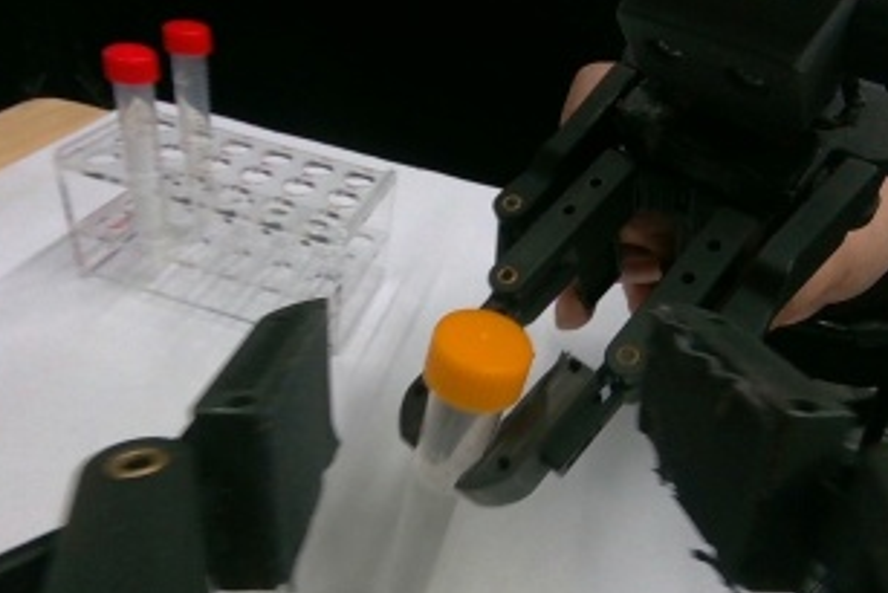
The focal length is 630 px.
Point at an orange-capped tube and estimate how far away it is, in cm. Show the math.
Location: (475, 363)
Edges: (426, 388), (507, 408)
Size in the image = √((507 - 426)² + (408 - 388)²) = 83 px
True size ≈ 1.7 cm
Depth = focal length · true size / size in the image = 630 · 1.7 / 83 = 12.9 cm
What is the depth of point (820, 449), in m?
0.066
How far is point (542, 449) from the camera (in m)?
0.138
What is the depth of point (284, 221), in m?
0.302
